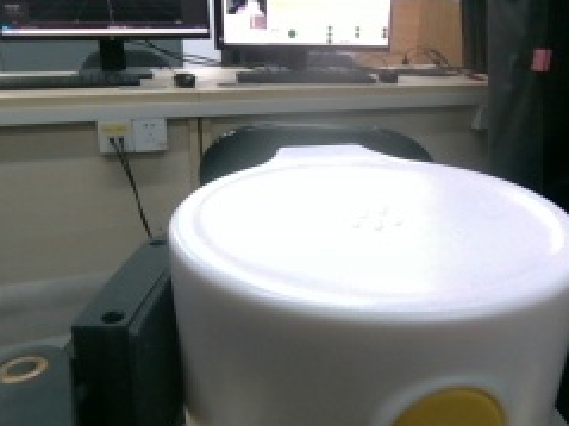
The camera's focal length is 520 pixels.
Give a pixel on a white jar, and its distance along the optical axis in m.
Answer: (374, 336), 0.06m
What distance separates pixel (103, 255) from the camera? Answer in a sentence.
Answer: The camera sees pixel (103, 255) at a depth of 1.47m.
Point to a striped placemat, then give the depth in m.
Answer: There isn't a striped placemat in this view.
